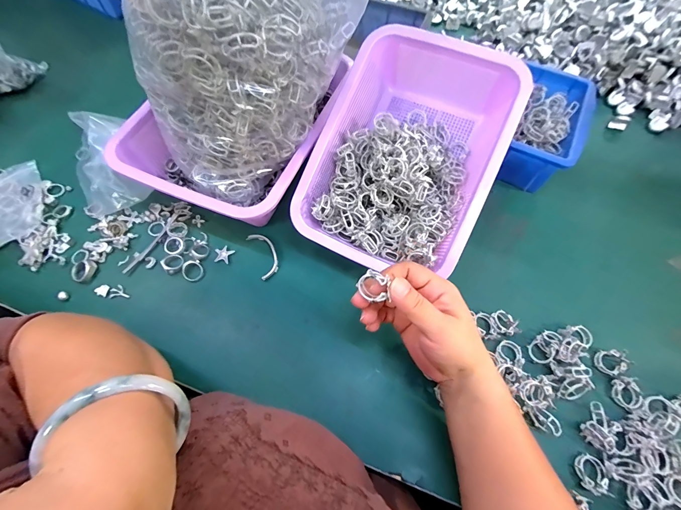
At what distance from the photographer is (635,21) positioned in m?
0.507

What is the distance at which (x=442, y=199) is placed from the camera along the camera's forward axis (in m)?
0.373

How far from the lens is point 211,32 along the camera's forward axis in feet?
0.748

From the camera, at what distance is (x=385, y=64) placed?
39.1 cm

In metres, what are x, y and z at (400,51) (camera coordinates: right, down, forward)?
(0.072, -0.247, 0.381)

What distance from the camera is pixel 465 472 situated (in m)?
0.266

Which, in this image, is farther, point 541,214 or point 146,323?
point 541,214

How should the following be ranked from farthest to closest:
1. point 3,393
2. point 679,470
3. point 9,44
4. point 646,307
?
point 9,44 → point 646,307 → point 679,470 → point 3,393

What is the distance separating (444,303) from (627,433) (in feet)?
0.831

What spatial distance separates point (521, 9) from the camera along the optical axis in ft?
1.846

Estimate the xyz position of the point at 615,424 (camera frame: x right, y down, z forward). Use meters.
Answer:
(0.277, 0.170, 0.315)

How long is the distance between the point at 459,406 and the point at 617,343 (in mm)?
245

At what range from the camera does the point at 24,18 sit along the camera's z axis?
646mm

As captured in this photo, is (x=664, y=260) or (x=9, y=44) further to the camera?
(x=9, y=44)

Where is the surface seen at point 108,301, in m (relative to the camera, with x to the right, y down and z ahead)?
(-0.274, 0.056, 0.371)

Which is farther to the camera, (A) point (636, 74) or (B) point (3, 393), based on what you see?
(A) point (636, 74)

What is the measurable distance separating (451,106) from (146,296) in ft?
1.485

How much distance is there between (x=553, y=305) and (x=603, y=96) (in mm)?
397

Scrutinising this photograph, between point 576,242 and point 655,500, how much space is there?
0.280 meters

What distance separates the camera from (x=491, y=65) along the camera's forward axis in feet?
1.150

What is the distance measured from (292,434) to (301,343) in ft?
0.323

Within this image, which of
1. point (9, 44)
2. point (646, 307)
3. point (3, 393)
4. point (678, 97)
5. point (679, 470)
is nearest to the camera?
point (3, 393)

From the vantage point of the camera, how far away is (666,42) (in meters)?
0.495
